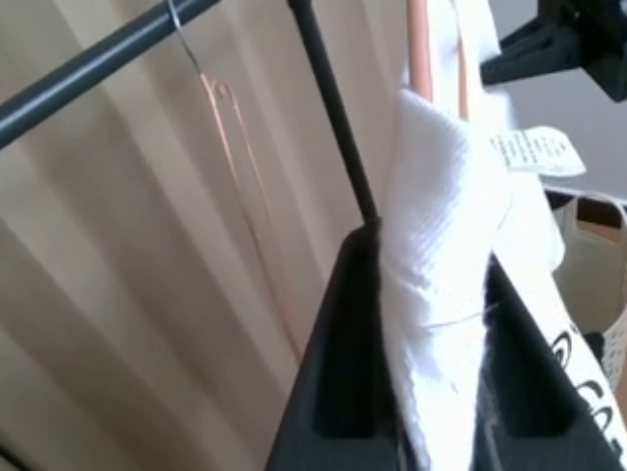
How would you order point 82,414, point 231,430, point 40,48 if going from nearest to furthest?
point 40,48 → point 82,414 → point 231,430

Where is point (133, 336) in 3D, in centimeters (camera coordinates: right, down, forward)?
(-27.6, 15.8, 101.9)

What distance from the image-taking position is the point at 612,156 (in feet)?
5.54

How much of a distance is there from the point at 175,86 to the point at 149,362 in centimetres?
43.3

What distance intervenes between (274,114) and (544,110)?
0.89m

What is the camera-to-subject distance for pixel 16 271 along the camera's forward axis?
86.9 centimetres

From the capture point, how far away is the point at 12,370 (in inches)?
34.99

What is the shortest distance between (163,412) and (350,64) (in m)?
0.71

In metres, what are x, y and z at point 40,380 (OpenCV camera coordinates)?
(-0.378, 0.203, 0.920)

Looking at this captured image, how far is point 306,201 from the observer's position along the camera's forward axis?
1218mm

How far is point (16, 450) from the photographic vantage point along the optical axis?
90.9 cm

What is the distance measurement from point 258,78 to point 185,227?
0.877ft

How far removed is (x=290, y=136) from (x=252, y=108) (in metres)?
0.10

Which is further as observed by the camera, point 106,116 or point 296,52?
point 296,52

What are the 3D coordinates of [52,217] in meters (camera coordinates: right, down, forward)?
(-0.344, -0.023, 0.890)

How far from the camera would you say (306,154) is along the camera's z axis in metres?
1.19

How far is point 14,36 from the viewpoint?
2.440 ft

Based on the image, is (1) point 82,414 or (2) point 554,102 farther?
(2) point 554,102

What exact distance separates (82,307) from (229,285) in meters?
0.27

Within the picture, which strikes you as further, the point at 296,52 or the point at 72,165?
the point at 296,52

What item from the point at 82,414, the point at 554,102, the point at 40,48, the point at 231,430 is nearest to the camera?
the point at 40,48

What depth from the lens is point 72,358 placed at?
0.95 meters

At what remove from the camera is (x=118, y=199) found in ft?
3.11
